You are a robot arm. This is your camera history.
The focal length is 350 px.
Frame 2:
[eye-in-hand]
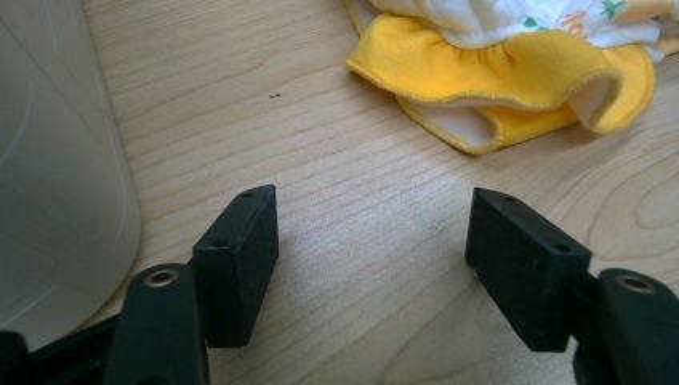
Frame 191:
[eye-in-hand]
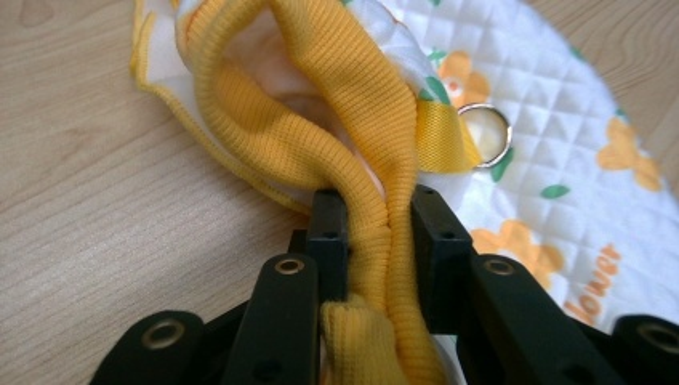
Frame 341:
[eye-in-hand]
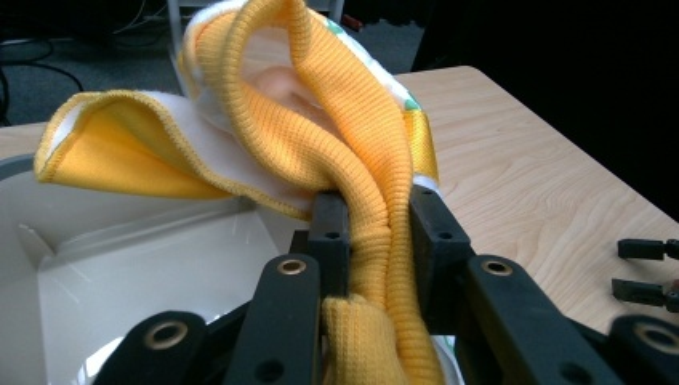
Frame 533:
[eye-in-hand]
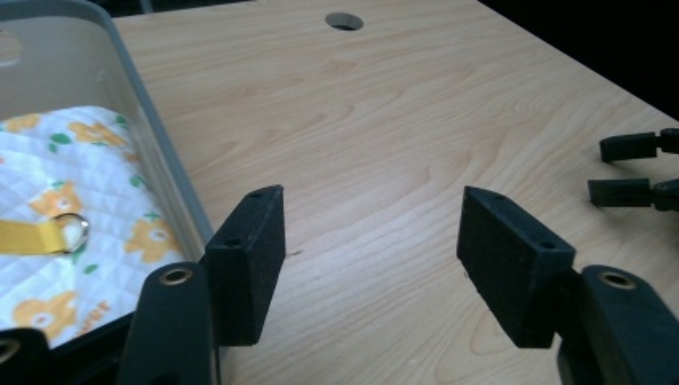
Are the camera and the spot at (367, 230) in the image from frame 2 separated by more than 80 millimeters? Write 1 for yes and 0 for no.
1
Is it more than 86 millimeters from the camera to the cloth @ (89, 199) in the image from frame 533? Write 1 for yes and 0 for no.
1
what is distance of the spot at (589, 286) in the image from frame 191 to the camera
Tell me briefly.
That's 104 millimeters.
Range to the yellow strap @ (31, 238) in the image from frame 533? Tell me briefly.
Approximately 181 millimeters.
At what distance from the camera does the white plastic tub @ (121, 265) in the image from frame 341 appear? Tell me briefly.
Somewhere near 277 millimeters.
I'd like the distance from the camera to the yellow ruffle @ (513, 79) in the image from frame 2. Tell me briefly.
Depth: 118 millimeters.
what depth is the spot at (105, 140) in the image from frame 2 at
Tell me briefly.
About 105 millimeters from the camera.
